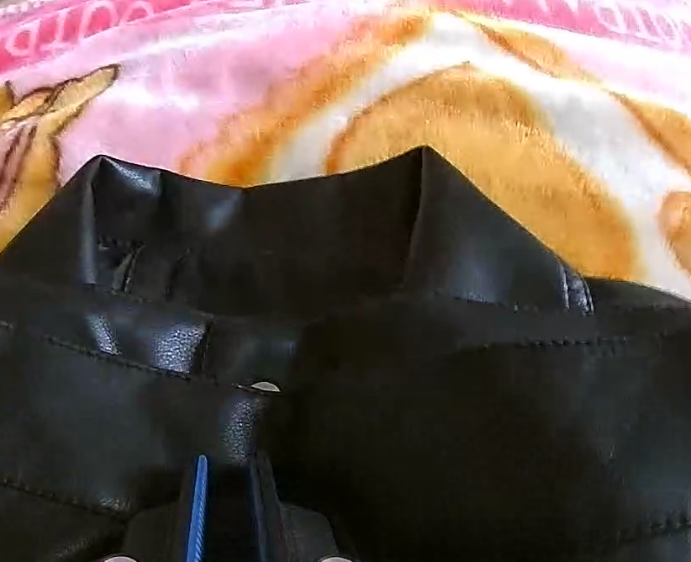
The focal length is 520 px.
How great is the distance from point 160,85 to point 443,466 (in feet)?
0.737

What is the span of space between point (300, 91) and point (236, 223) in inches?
3.49

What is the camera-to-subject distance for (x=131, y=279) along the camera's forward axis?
0.534 ft

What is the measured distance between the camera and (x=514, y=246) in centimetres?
13.8

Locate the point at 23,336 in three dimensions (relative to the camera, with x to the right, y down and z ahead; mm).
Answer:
(-85, 13, 118)

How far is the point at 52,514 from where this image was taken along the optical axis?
94mm

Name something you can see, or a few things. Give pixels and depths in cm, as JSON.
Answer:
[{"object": "collar", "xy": [258, 221], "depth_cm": 17.4}]

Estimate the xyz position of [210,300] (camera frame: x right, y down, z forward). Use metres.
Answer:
(-0.043, 0.006, 0.161)

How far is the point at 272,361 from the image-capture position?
5.04 inches

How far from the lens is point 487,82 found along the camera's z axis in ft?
0.760

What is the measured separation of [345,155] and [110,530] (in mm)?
157

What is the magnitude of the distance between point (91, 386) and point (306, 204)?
0.093m

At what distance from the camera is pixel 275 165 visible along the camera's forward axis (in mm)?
198

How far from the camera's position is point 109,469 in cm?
10.3

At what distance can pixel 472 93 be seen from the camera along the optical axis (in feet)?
0.738

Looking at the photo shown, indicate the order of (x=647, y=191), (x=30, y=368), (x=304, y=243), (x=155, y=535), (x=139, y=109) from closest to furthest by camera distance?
(x=155, y=535) → (x=30, y=368) → (x=304, y=243) → (x=647, y=191) → (x=139, y=109)

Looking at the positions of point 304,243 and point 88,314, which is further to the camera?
point 304,243

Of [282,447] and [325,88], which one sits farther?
[325,88]
